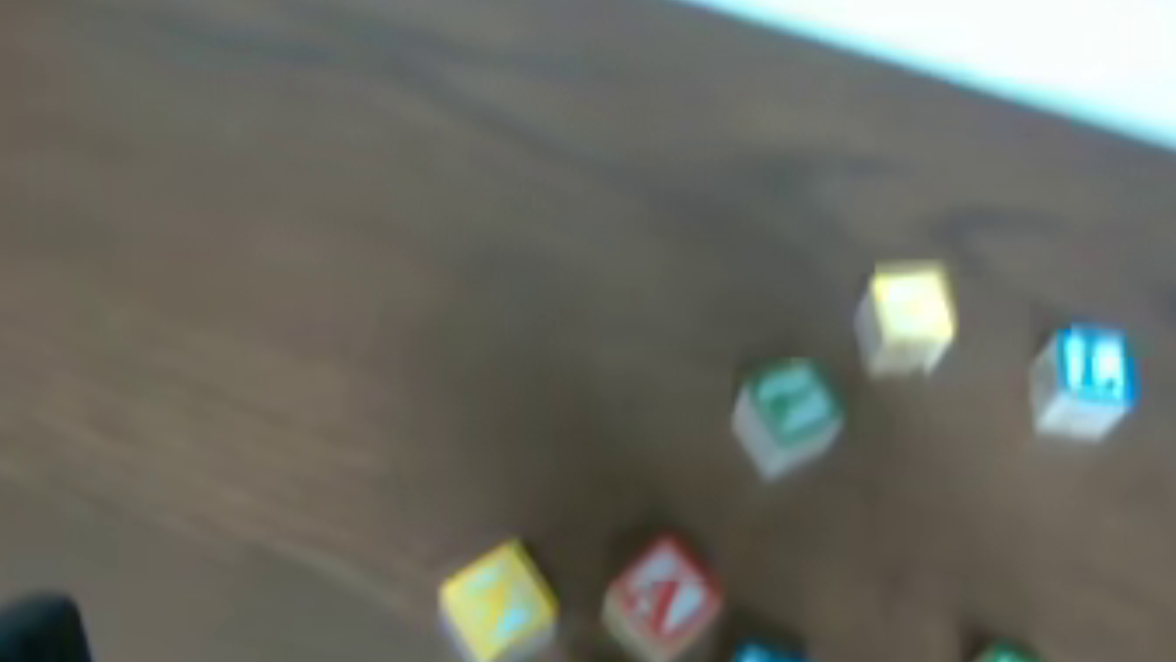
- Width across the block near (495,597), please. Report lengths in cm. Digits only.
= 4
- Set the gripper width for the yellow-faced cube near (908,313): how wide is it? Report lengths in cm. Digits only.
= 4
- Pick the nearer of the block near (495,597) and the yellow-faced cube near (908,313).
= block
